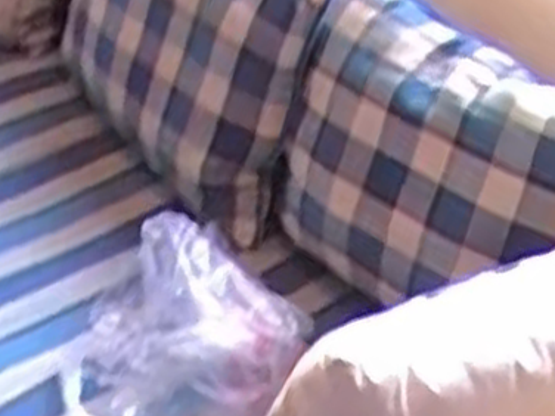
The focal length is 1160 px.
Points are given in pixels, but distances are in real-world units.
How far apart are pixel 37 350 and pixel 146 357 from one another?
0.142m

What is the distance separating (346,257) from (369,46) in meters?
0.231

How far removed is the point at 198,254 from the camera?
1.192 m

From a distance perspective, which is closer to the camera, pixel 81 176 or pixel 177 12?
pixel 177 12

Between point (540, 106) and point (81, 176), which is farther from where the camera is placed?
point (81, 176)

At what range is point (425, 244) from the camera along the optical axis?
1146 mm

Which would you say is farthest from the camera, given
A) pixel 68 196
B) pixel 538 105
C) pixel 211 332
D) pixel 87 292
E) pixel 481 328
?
pixel 68 196

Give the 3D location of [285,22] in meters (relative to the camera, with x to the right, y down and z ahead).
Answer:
(0.009, -0.198, 1.242)

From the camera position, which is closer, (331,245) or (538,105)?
(538,105)

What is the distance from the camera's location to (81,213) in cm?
143.5

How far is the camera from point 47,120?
156.1cm

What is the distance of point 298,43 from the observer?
1.252m

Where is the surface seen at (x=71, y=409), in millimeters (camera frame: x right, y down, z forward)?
(-198, 195, 1138)

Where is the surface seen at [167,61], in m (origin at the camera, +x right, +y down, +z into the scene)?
(-0.126, -0.169, 1.351)

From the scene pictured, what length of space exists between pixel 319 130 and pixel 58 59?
508 millimetres

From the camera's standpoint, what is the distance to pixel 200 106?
1.347 meters

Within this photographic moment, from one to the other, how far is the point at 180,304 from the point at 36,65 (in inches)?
22.21

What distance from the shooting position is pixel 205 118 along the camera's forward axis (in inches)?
52.97

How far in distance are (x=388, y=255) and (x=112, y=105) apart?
464mm

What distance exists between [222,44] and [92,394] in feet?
1.353

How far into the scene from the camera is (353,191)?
47.79 inches

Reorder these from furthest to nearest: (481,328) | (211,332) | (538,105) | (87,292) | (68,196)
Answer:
(68,196) > (87,292) > (211,332) > (538,105) > (481,328)

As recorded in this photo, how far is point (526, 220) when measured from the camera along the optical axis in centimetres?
106.4
